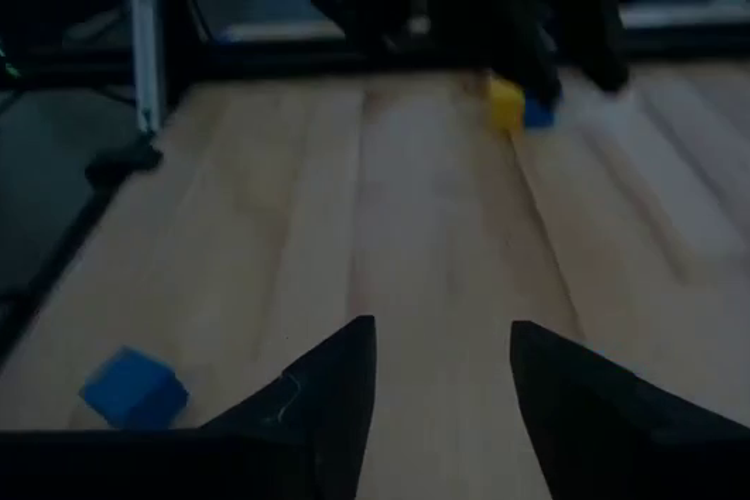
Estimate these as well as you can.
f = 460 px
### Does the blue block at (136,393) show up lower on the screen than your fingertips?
Yes.

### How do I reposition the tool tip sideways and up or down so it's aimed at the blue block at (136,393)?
Shift it 13.8 centimeters left and 8.0 centimeters down.

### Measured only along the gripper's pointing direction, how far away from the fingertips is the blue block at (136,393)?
Roughly 8.3 centimeters.

